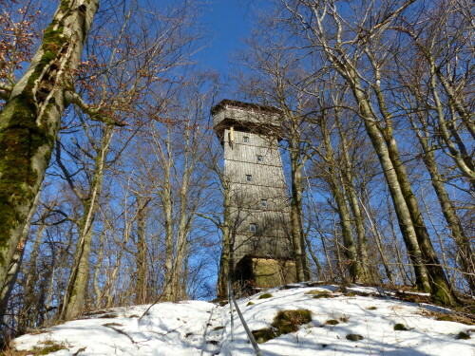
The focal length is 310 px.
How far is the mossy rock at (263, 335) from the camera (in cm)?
476.6
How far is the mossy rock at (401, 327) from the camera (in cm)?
424.2
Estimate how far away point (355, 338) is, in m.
4.234
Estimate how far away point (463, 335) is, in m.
3.748
